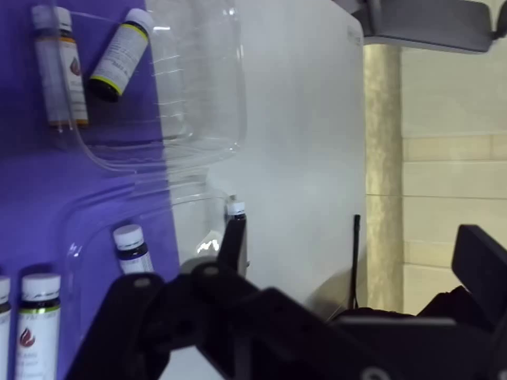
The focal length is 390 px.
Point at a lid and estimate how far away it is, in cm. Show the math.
Location: (39, 283)
Endpoints: (41, 273), (41, 300)
Size in pixels = 300 - 273 = 27 px
Physical size ≈ 1.8 cm
Distance = focal length * physical size / size in pixels = 390 * 1.8 / 27 = 26.0 cm
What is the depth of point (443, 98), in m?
4.405
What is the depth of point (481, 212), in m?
4.395
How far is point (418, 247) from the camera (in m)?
4.717
